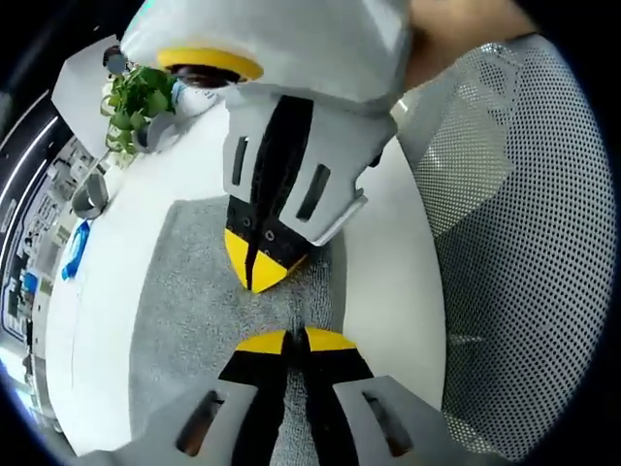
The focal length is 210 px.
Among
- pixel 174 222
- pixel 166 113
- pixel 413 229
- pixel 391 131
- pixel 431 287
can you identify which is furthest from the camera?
pixel 166 113

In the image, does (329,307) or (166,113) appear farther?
(166,113)

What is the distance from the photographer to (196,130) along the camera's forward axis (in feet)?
1.258

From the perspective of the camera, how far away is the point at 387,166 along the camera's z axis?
187 millimetres

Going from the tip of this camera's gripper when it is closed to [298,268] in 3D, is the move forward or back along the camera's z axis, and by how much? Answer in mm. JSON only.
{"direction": "forward", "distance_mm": 21}

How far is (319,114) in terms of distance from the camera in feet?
0.228

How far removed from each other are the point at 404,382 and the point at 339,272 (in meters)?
0.092

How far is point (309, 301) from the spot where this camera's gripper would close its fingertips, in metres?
0.012

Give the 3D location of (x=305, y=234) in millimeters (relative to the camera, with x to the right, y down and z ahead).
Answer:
(1, -1, 95)

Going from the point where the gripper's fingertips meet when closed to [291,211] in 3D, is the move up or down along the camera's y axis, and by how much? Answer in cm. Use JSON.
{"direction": "up", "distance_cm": 6.2}

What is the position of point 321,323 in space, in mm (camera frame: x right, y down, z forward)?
(11, 56, 123)

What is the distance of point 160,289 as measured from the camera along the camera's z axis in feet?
0.507

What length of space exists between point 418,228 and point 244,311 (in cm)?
14.6

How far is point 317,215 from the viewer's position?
8.9 cm

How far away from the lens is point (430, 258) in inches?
5.18

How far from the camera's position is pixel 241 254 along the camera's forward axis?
125 millimetres

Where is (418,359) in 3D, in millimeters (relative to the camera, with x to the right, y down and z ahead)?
(74, 79, 99)

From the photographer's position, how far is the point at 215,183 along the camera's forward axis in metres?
0.238

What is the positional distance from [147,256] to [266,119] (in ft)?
0.763

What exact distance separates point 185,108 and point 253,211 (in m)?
0.552

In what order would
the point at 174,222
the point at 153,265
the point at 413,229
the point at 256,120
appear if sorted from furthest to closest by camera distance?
1. the point at 174,222
2. the point at 153,265
3. the point at 413,229
4. the point at 256,120

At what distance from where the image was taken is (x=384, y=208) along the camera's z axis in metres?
0.163

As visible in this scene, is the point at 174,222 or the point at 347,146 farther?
the point at 174,222

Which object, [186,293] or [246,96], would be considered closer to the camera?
[246,96]

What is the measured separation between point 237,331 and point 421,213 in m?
0.171

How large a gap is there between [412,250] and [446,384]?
0.343 feet

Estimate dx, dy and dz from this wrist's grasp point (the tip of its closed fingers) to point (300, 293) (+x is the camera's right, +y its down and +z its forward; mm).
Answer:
(0, -12, 10)
